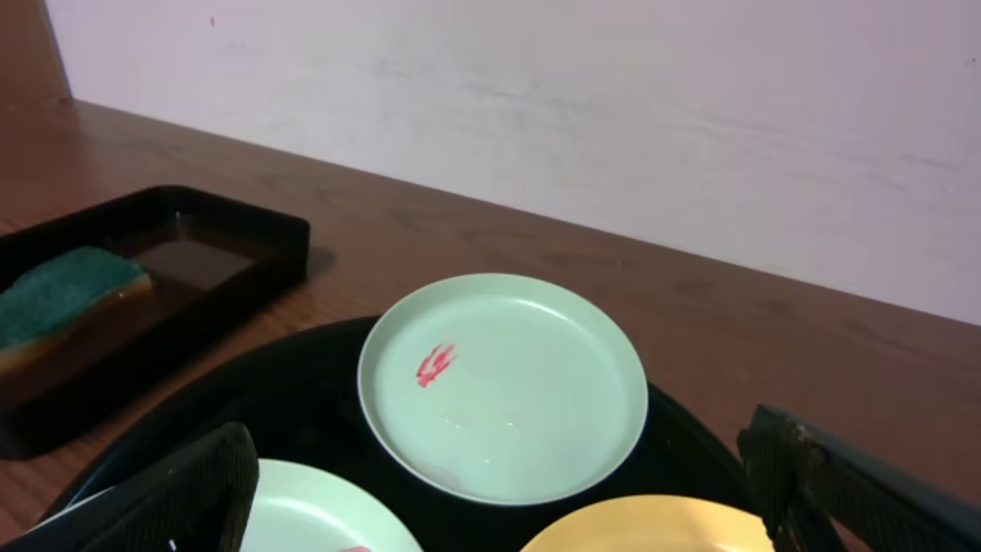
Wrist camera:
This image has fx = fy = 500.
Q1. Is a rightward move of the small tray @ (219, 250) required to bring it in line with the stationary gripper? Yes or no?
A1. yes

Q2. Would the gripper have to move left to line up with the sponge @ (86, 278)? Yes or no?
A2. yes

Q3. I need the yellow plate @ (652, 522) at the sponge @ (86, 278). Do I move it left or right in the picture?
A3. left

Q4. To bring the yellow plate @ (652, 522) over to the sponge @ (86, 278), does the robot need to move it down or up in the image?
A4. up

Q5. In this photo, would you say the yellow plate @ (652, 522) is down or up from the small tray @ (219, 250)?
A5. down

Q6. Relative to the yellow plate @ (652, 522), is the small tray @ (219, 250) closer to or farther from the camera?
A6. farther

